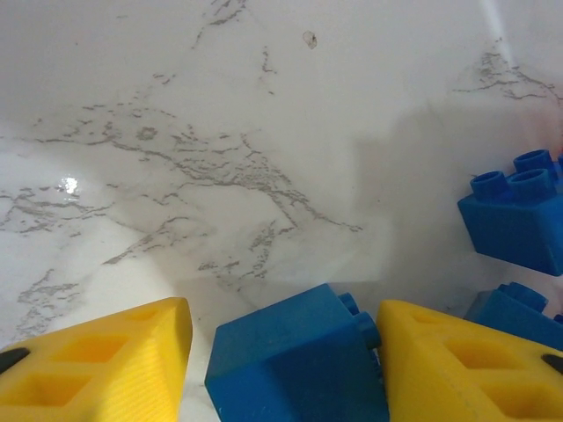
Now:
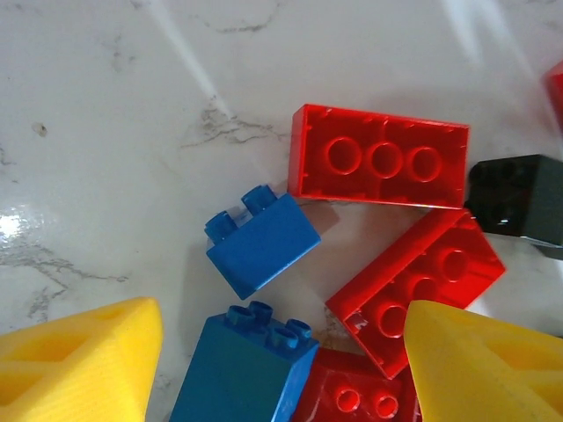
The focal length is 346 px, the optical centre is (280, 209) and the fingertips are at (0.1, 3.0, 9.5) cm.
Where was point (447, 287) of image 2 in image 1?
out of view
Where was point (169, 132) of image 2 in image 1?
[443, 70]
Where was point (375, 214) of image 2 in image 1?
out of view
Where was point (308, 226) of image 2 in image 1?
out of view
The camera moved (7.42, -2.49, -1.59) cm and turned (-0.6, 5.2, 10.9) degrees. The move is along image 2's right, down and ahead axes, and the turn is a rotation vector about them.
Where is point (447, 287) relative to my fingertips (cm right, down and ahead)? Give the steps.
Same point in image 1: out of view, so can't triangulate
Depth ~ 13.2 cm
Right of the camera = (x - centre x) * depth / focal length = (447 - 280) * 13.2 / 346 = 6.4 cm
Down from the camera = (y - centre y) * depth / focal length = (287 - 209) * 13.2 / 346 = 3.0 cm
Offset = (right, down, depth) - fingertips = (6.4, 3.0, 13.2) - (0.1, 3.0, 9.5) = (6.3, 0.0, 3.7) cm
Between the fingers? no
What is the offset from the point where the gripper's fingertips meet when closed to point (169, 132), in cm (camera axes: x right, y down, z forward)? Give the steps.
Same point in image 1: (443, 70)
Lens distortion: small
Corrected for the turn = (443, 70) rotated by (0.6, -5.2, -10.9) degrees = (379, 46)
Parallax in x = 379 - 169 = 210 px
Pixels from centre = 379 - 280 = 99 px
Depth = (focal length * move right - pixels from centre * move ahead) / parallax = (346 * 7.42 - 99 * (-1.59)) / 210 = (2567.32 - (-157.41)) / 210 = 2724.73 / 210 = 13.0 cm
Right of the camera = (x - centre x) * depth / focal length = (169 - 280) * 13.0 / 346 = -4.2 cm
Down from the camera = (y - centre y) * depth / focal length = (132 - 209) * 13.0 / 346 = -2.9 cm
Offset = (right, down, depth) - fingertips = (-4.2, -2.9, 13.0) - (0.1, 3.0, 9.5) = (-4.3, -5.9, 3.5) cm
Between the fingers? no
